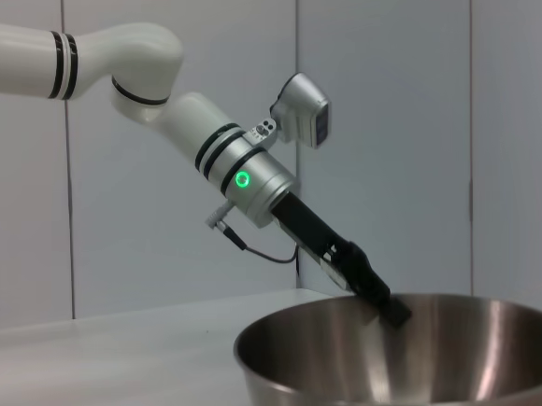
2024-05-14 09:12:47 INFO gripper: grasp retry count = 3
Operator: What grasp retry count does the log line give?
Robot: 3
Operator: Estimate the camera's range to the green round light near [240, 178].
Robot: about 525 millimeters
Operator: How far does the camera sit from pixel [342, 113]?
Robot: about 924 millimeters
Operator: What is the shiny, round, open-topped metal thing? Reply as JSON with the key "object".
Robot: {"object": "metal bowl or pot"}
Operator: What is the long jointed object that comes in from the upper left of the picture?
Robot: a robot arm
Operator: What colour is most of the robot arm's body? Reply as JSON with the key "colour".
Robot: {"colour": "white"}
